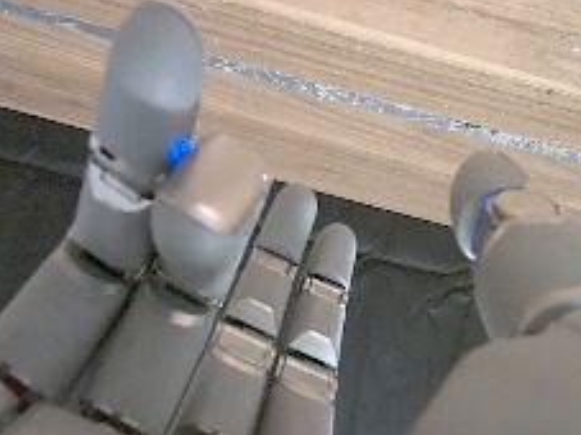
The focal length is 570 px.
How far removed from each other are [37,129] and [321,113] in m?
0.333

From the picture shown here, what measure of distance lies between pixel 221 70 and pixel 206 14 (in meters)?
0.066

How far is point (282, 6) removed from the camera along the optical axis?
0.294 m

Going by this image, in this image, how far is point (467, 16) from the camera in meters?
0.271

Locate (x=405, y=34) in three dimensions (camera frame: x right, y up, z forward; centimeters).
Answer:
(5.4, 7.9, 29.6)

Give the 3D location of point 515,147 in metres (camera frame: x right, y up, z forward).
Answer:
(0.145, 0.040, 0.395)

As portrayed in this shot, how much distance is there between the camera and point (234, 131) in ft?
1.623

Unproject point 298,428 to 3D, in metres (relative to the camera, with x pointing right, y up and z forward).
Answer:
(0.001, -0.039, 0.110)

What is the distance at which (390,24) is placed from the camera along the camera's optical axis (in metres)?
0.290

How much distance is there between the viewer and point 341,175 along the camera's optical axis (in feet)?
1.794

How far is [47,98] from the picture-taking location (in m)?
0.519

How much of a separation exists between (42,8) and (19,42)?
72mm

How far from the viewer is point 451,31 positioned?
0.285 metres

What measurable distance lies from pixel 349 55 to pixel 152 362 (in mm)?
259

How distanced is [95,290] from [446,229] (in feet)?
1.884

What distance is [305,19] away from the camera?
0.301 metres

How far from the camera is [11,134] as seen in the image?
23.06 inches

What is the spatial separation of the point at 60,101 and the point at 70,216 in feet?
0.389
